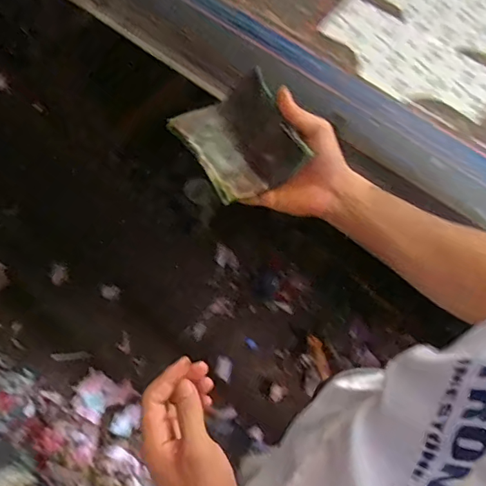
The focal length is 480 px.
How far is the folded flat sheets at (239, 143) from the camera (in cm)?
53.9
